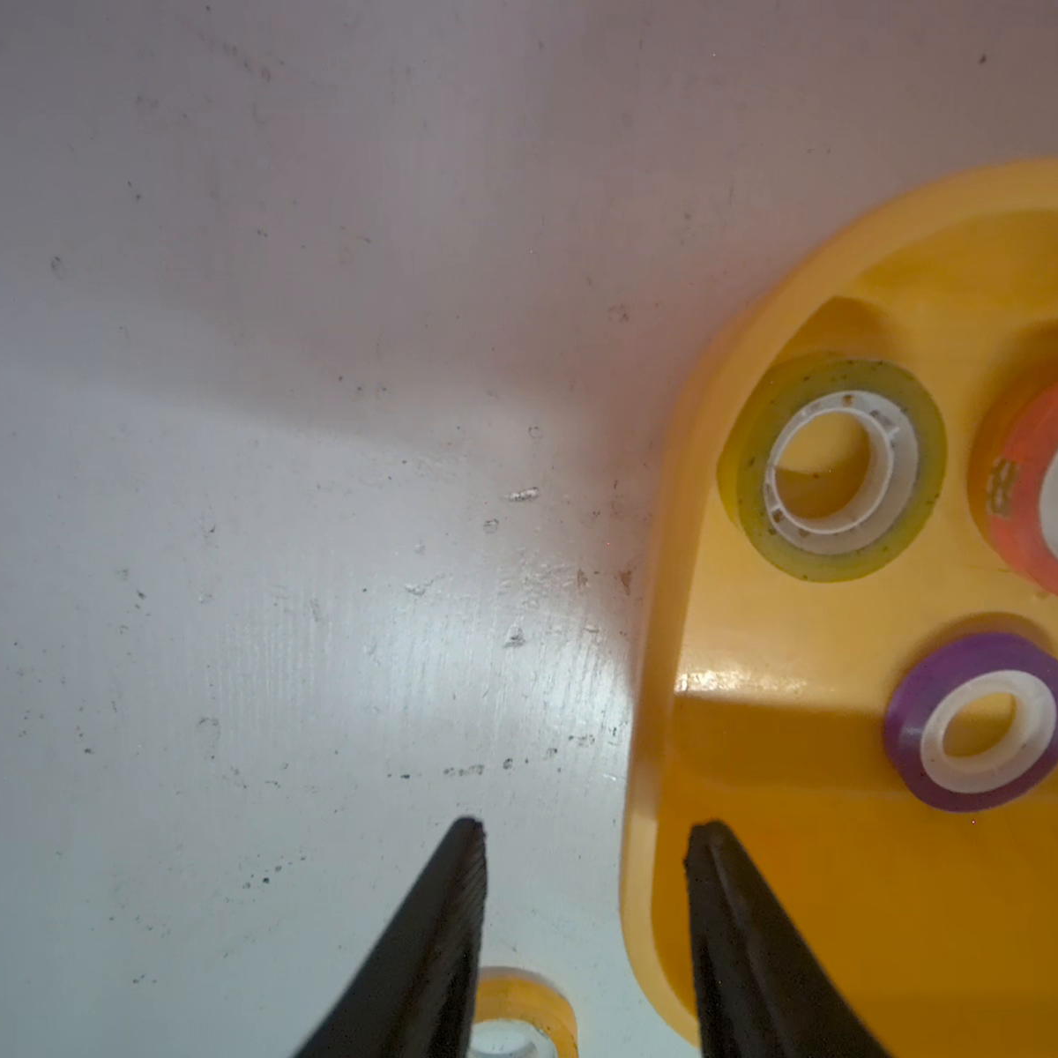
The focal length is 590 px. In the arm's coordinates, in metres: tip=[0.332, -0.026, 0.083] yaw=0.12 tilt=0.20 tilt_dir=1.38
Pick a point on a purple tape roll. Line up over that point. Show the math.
Purple tape roll: pixel (990, 663)
Going straight down, the gripper lands at: (565, 640)
Offset right in the picture ≈ 0.118 m
Offset up in the picture ≈ -0.006 m
Picture right, in the arm's axes = (cos(yaw), sin(yaw)) = (cos(0.12), sin(0.12)) = (0.993, 0.120)
Picture up, in the arm's axes = (-sin(yaw), cos(yaw)) = (-0.120, 0.993)
Move = offset right · picture right + offset up · picture up = 0.118 · (0.993, 0.120) + (-0.006) · (-0.120, 0.993) = (0.118, 0.008) m
Target = tip + move = (0.332, -0.026) + (0.118, 0.008) = (0.450, -0.018) m
Distance to move = √(0.118² + 0.008²) = 0.118 m
Lined up before moving (within 0.02 m)? 0.118 ≥ 0.02, so no
